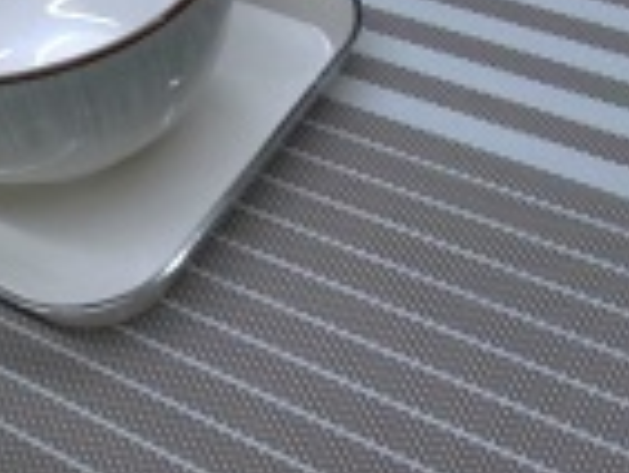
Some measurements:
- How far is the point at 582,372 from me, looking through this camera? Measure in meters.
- ~0.242 m
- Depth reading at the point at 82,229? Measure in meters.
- ~0.274 m
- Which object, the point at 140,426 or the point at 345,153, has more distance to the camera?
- The point at 345,153
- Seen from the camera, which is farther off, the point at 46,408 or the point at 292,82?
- The point at 292,82
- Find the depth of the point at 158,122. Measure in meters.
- ~0.255 m
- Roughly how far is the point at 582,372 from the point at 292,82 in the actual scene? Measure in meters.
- ~0.128 m
